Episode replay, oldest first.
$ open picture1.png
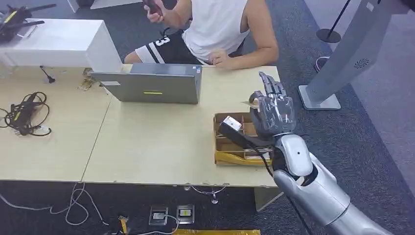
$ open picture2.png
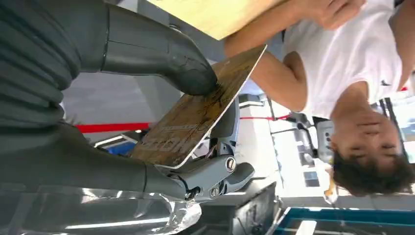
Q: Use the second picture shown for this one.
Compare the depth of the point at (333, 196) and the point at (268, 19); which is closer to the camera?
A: the point at (268, 19)
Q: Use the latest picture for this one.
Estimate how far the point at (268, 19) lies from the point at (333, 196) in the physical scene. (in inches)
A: roughly 64.4 inches
